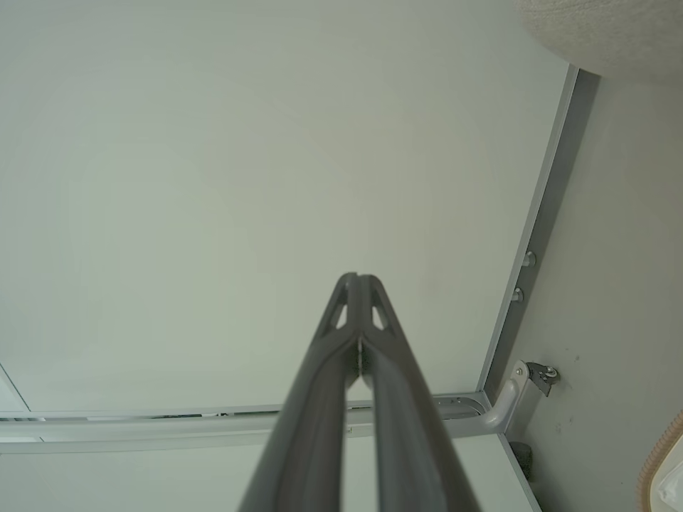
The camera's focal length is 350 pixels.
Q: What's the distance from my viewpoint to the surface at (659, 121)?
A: It's 18.8 inches away.
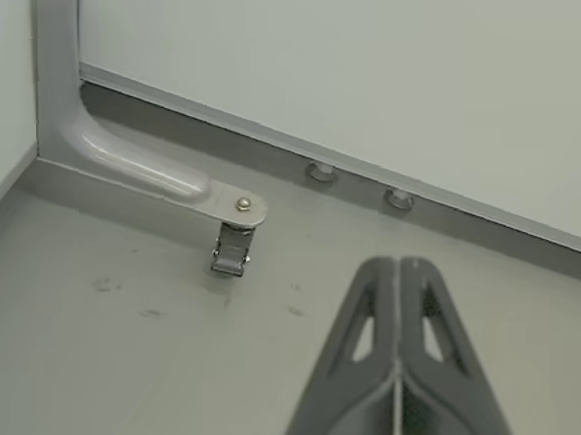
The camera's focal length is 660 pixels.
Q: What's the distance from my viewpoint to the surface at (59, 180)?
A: It's 27.3 inches away.
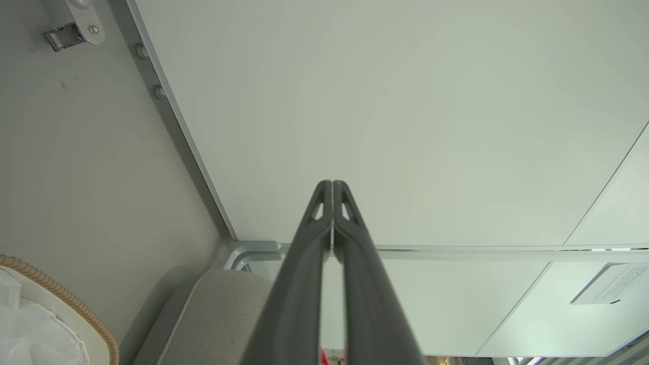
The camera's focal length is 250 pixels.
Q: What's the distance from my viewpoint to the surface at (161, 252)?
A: It's 25.1 inches away.
